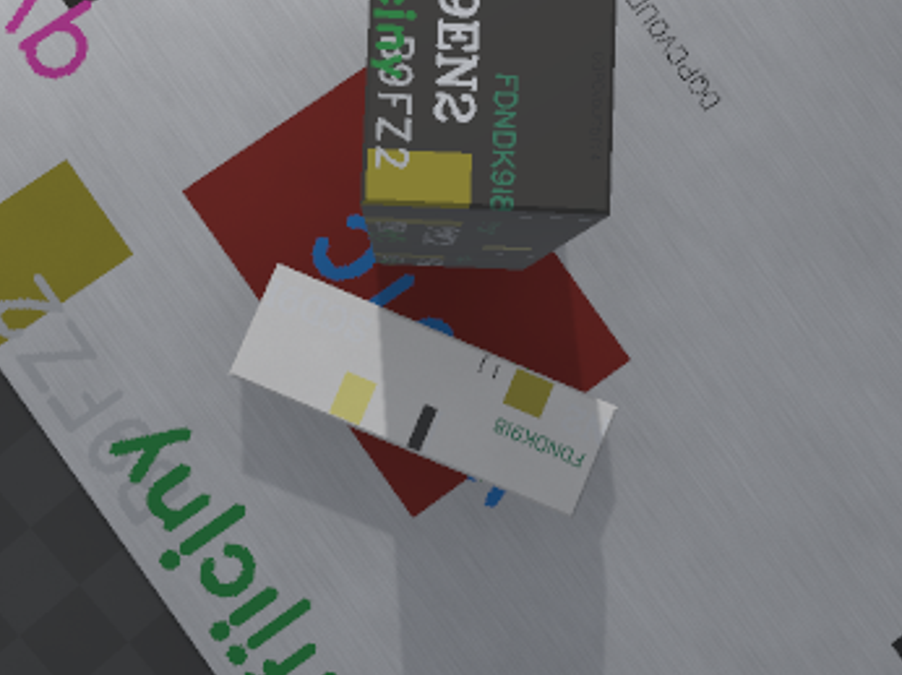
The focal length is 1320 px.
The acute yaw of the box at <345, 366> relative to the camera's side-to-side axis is 23°.
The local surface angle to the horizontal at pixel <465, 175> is 0°.
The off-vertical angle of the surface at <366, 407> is 90°.
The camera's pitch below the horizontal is 88°.
